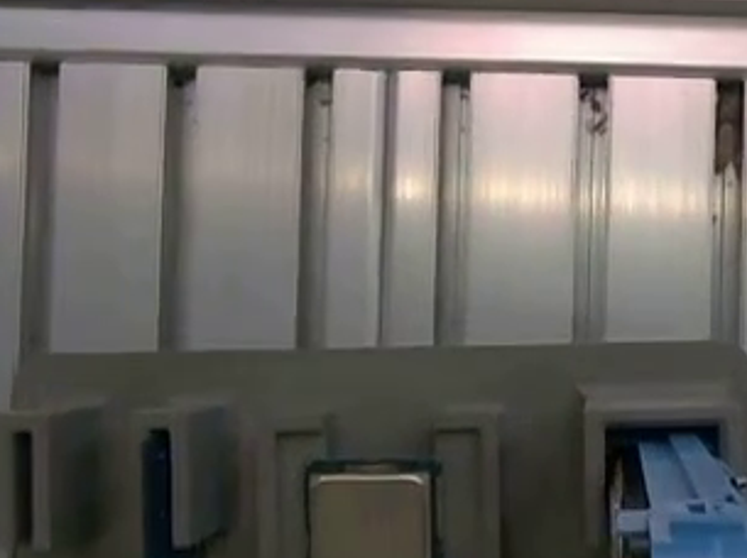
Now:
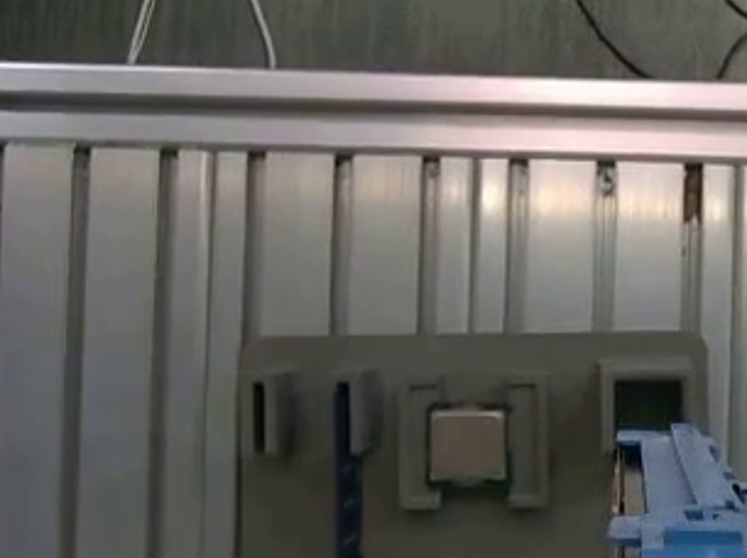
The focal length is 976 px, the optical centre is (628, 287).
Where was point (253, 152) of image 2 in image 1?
[40, 63]
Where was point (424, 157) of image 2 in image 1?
[309, 72]
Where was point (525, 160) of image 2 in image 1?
[466, 75]
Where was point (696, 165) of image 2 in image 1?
[735, 81]
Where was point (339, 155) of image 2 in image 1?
[175, 68]
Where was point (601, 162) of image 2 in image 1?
[585, 79]
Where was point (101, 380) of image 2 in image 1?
out of view
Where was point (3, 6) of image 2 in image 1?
out of view
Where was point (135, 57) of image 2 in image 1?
hidden
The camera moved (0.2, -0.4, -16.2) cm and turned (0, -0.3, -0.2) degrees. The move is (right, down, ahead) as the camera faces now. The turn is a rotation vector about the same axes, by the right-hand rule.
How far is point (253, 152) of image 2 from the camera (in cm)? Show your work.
Same point in image 1: (40, 63)
Lens distortion: too large to triangulate
Depth by eye ≈ 44.7 cm
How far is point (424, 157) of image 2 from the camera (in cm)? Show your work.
Same point in image 1: (309, 72)
Lens distortion: small
Without the rotation = (309, 72) rotated by (0, 0.3, 0.2) degrees = (315, 71)
Parallax in x = 315 - 424 = -109 px
Pixels from centre = 315 - 628 = -313 px
Depth = (focal length × move right - pixels from centre × move ahead) / parallax = (976 × 0.2 - (-313) × (-16.2)) / (-109) = (195.2 - 5070.6) / (-109) = -4875.4 / (-109) = 44.7 cm
